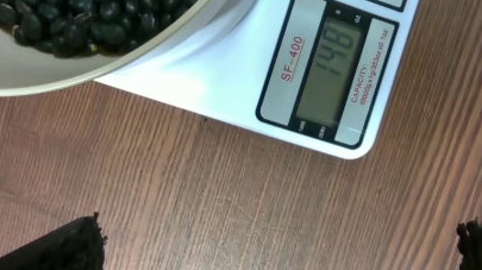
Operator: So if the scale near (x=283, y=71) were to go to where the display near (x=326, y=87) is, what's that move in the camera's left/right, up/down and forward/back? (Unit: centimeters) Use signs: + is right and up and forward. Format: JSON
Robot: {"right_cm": 2.1, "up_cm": -0.7, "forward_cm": 0.3}
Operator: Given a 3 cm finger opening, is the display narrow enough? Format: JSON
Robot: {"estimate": true}
